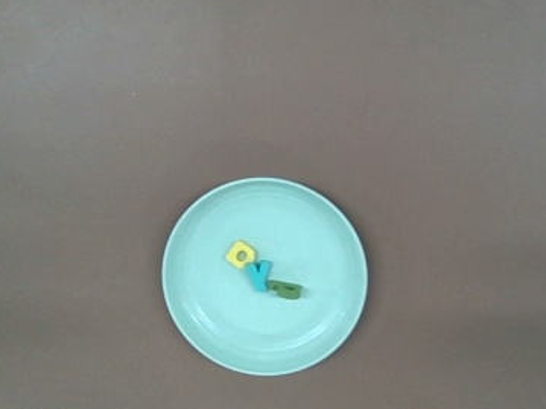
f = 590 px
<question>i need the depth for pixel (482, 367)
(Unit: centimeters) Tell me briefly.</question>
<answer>Measured from the camera, pixel (482, 367) is 59.1 cm away.</answer>
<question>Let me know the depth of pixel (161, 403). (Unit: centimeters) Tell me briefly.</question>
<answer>Looking through the camera, pixel (161, 403) is about 63.0 cm away.</answer>
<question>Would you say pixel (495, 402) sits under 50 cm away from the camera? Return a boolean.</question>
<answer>false</answer>
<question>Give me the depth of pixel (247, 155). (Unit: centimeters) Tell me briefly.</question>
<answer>The depth of pixel (247, 155) is 57.8 cm.</answer>
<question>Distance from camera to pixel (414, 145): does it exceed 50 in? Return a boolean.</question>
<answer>false</answer>
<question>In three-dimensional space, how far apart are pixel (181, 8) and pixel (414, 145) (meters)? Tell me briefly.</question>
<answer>The segment joining pixel (181, 8) and pixel (414, 145) has a length of 0.256 m.</answer>
